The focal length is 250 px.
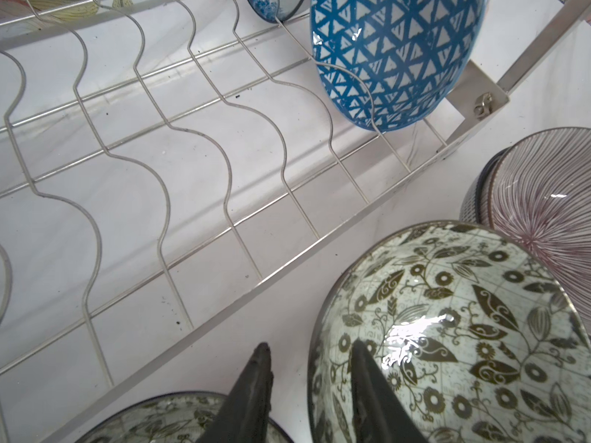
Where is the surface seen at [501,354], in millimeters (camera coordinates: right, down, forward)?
(106, 64, 122)

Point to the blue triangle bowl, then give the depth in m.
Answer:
(394, 57), 0.145 m

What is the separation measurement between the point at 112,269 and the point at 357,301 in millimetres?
156

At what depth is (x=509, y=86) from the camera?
5.81 inches

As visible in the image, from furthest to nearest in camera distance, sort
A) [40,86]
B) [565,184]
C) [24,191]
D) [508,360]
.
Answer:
[40,86] > [24,191] > [565,184] > [508,360]

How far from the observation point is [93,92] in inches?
8.38

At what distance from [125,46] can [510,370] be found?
1.163ft

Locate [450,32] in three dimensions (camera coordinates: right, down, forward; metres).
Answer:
(0.076, -0.087, 0.114)

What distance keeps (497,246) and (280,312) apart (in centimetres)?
12.3

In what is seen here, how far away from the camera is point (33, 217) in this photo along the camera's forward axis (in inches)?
7.06

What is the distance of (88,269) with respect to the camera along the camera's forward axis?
0.171 metres

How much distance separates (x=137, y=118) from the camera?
0.206m

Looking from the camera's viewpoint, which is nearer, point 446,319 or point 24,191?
point 446,319

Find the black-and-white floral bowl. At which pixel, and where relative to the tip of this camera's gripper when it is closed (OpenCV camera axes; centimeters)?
[460, 326], offset (8.7, 0.6, 3.9)

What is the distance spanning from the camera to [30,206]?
0.595ft

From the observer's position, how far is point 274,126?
209 mm

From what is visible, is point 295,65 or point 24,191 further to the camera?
point 295,65

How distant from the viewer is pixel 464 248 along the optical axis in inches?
4.34

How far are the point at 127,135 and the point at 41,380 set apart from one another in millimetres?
153
